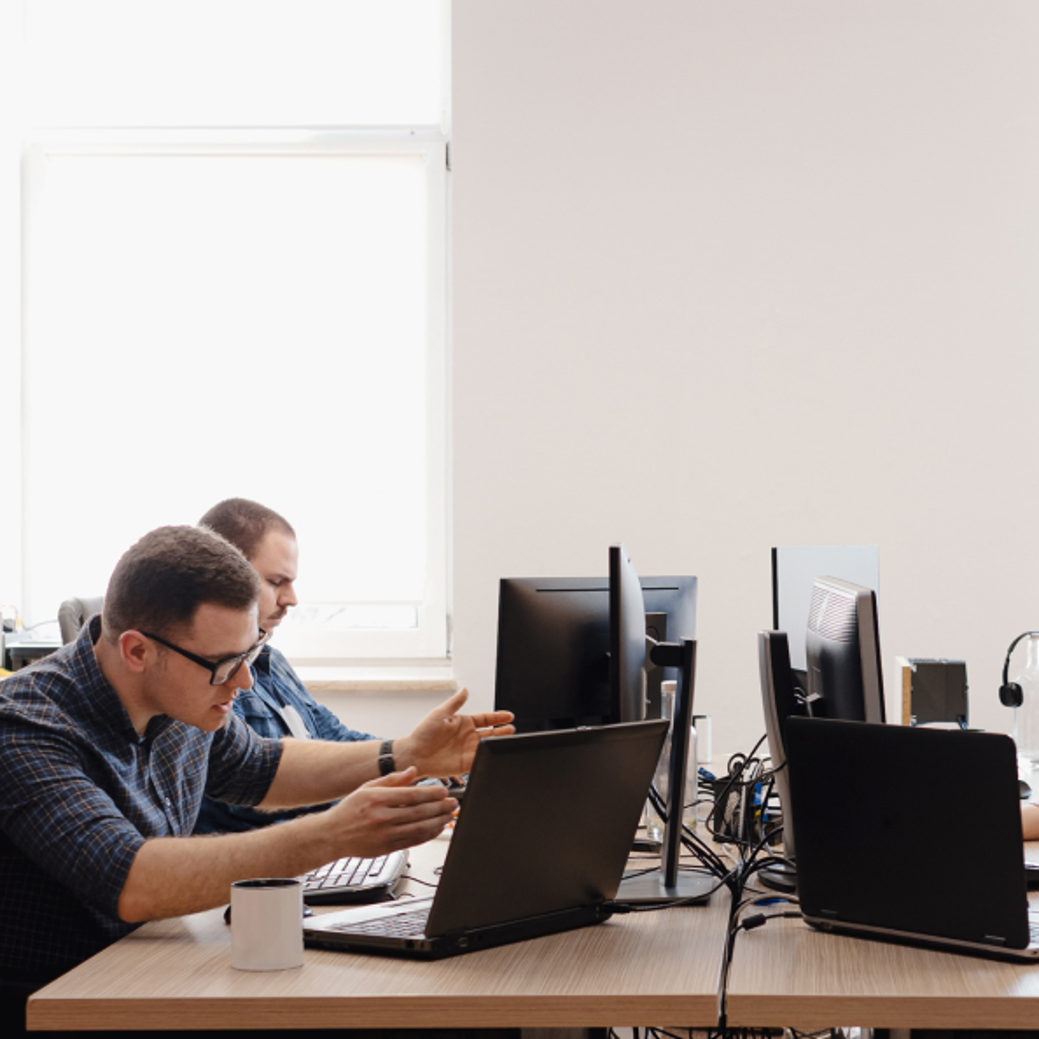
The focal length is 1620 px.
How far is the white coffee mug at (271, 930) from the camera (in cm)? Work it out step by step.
Edge pixels: (267, 877), (267, 971)
Physical span ≈ 9.3 cm
Span in pixels = 971 − 877 = 94 px
Distance from the camera = focal length × physical span / span in pixels = 1620 × 9.3 / 94 = 160.3 cm
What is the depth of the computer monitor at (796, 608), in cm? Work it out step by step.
Edge pixels: (800, 546), (800, 669)
Physical span ≈ 22.1 cm
Span in pixels = 669 − 546 = 123 px
Distance from the camera = focal length × physical span / span in pixels = 1620 × 22.1 / 123 = 291.1 cm
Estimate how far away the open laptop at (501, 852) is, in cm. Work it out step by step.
Edge pixels: (305, 942), (667, 723)
Physical span ≈ 44.4 cm
Span in pixels = √((667 − 305)² + (942 − 723)²) = 423 px
Distance from the camera = focal length × physical span / span in pixels = 1620 × 44.4 / 423 = 170.0 cm
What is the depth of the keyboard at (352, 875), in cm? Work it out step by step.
Edge pixels: (297, 879), (408, 864)
Physical span ≈ 13.7 cm
Span in pixels = √((408 − 297)² + (879 − 864)²) = 112 px
Distance from the camera = focal length × physical span / span in pixels = 1620 × 13.7 / 112 = 198.2 cm
